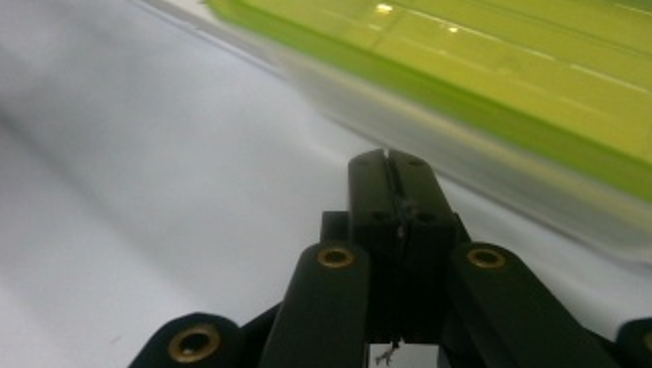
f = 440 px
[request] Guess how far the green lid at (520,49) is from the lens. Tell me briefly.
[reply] The camera is separated from the green lid at (520,49) by 16.0 cm.
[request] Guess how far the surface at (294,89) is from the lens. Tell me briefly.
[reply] The camera is separated from the surface at (294,89) by 17.6 cm.
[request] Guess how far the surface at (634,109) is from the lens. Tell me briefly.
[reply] The camera is separated from the surface at (634,109) by 14.1 cm.
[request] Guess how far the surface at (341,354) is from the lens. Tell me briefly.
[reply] The camera is separated from the surface at (341,354) by 5.3 cm.
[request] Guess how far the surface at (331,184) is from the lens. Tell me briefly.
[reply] The camera is separated from the surface at (331,184) by 15.3 cm.
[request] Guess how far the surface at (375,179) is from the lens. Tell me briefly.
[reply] The camera is separated from the surface at (375,179) by 9.1 cm.
